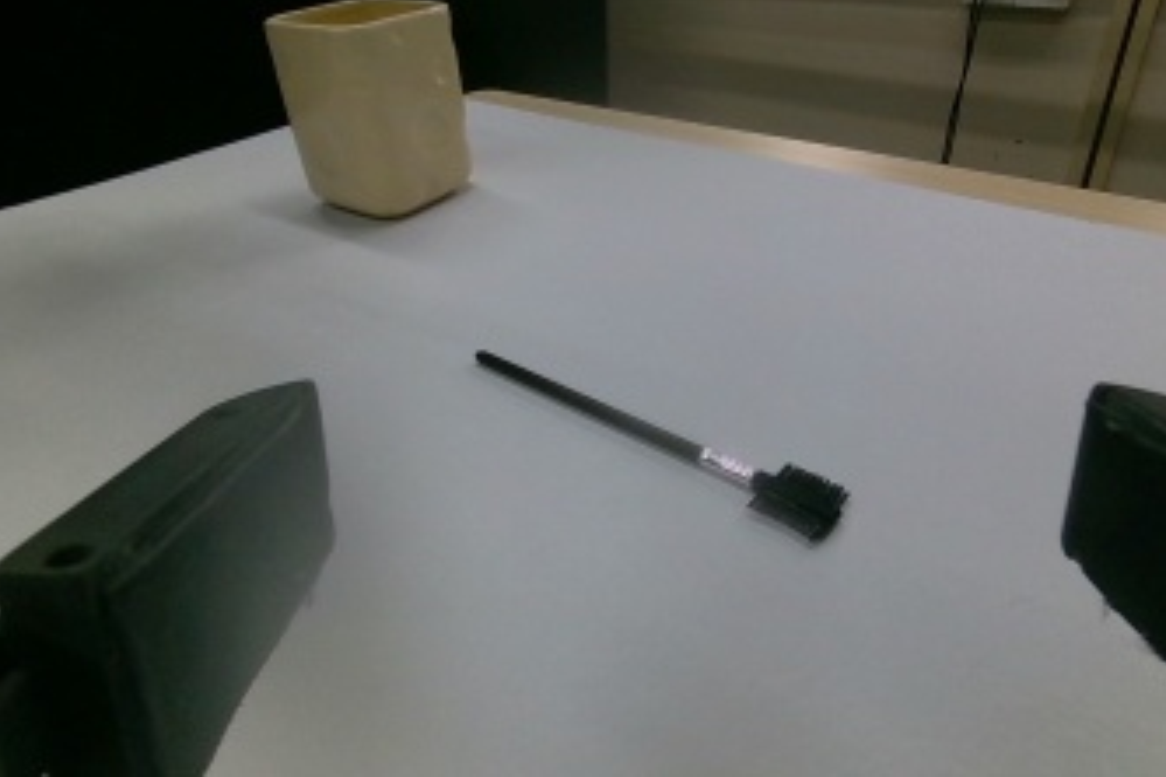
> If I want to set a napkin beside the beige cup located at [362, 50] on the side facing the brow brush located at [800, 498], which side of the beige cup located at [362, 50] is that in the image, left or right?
Right.
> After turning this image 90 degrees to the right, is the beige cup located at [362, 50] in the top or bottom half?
Top.
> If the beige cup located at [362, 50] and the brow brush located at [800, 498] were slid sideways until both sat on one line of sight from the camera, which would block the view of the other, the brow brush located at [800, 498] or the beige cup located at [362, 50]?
The brow brush.
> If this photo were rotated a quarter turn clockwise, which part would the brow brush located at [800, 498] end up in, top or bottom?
Bottom.
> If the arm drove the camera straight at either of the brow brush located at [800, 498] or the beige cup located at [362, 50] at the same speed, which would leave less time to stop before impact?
The brow brush.
